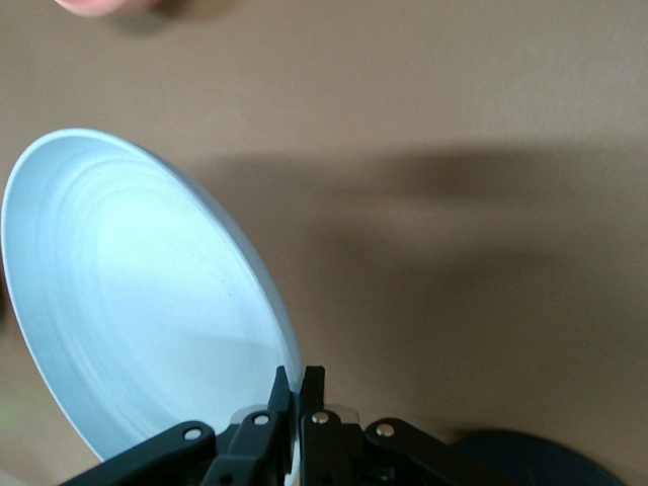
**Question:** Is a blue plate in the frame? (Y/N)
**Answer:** Y

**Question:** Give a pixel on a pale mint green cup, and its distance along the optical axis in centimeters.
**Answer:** This photo doesn't show any pale mint green cup.

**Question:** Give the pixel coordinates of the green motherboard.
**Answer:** This photo doesn't show any green motherboard.

